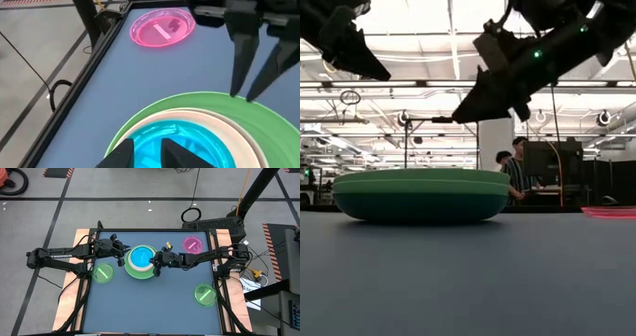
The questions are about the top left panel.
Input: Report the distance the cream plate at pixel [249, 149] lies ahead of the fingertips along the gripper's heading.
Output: ~13.7 centimeters
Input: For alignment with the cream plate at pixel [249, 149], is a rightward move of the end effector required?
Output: Yep
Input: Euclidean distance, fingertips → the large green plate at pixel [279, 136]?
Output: ~23.9 centimeters
